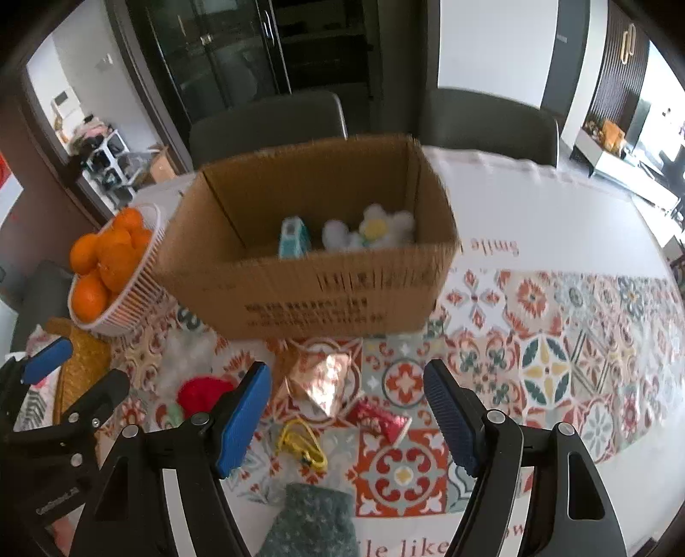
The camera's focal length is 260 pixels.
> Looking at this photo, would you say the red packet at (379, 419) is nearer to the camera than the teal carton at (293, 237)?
Yes
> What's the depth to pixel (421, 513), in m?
Roughly 0.194 metres
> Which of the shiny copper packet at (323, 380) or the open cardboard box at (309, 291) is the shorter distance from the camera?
The open cardboard box
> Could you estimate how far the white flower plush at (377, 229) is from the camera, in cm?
Roughly 26.9 centimetres
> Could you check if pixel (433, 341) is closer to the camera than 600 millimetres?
Yes
